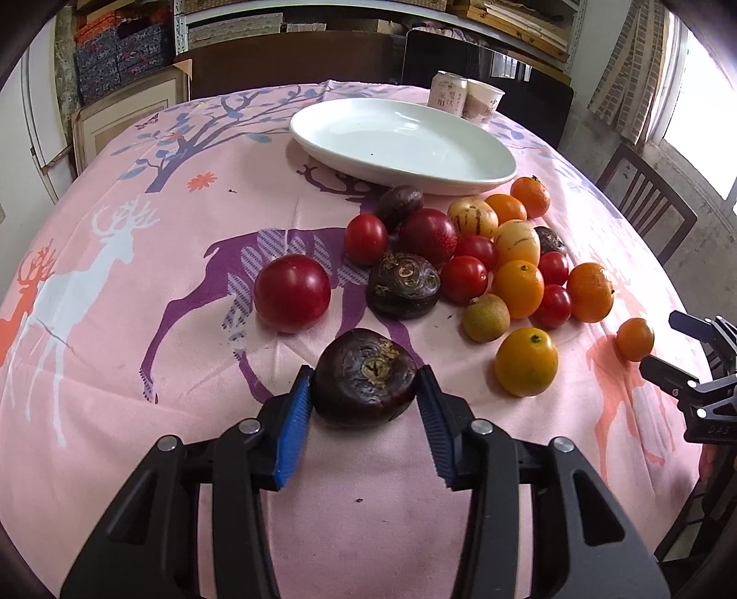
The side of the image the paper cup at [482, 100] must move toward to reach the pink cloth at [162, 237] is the left.
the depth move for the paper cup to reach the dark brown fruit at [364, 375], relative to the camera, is closer
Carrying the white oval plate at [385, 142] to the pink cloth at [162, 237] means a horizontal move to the left in the frame.
